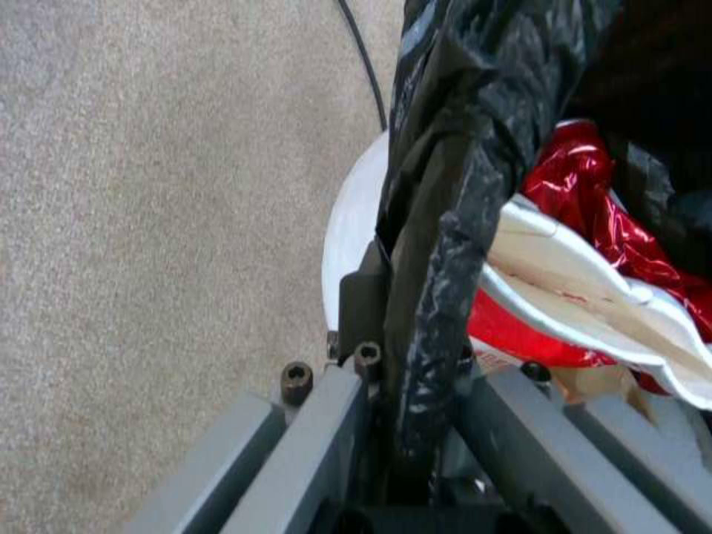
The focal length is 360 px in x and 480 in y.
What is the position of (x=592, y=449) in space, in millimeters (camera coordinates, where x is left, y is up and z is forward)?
(-45, -26, 67)

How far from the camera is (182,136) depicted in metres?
0.333

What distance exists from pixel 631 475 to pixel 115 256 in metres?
0.354

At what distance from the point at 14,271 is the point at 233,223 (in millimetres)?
168

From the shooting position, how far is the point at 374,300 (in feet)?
0.374

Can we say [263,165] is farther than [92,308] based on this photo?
Yes

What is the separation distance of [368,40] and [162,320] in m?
0.327

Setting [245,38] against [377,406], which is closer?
[377,406]

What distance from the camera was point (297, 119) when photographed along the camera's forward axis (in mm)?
391

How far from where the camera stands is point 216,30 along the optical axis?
13.71 inches

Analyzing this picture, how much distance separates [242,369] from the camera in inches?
14.23

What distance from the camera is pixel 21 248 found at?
27.5 centimetres

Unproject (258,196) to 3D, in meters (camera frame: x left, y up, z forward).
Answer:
(0.099, 0.054, 0.369)

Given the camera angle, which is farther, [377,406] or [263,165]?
[263,165]

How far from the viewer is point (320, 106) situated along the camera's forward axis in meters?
0.404

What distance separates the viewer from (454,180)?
0.072m

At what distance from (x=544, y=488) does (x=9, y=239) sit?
366 millimetres

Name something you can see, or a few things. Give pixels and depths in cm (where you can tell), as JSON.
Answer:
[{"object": "black liner bag", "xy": [445, 222], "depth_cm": 7.1}, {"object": "white bin wall", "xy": [354, 222]}]
